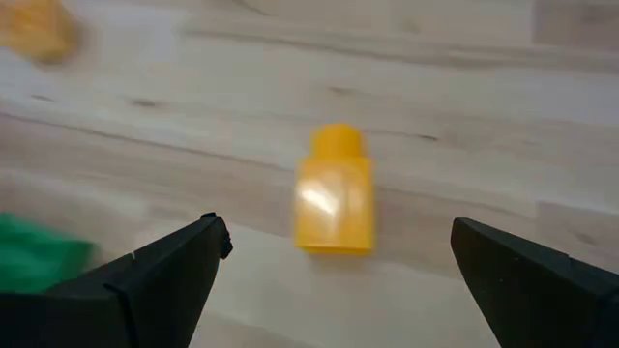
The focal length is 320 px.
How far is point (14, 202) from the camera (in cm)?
18.9
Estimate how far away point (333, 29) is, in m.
0.19
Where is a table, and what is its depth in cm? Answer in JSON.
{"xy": [484, 126], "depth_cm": 16.2}
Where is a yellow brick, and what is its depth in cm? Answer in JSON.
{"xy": [335, 193], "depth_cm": 13.1}
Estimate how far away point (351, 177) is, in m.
0.13
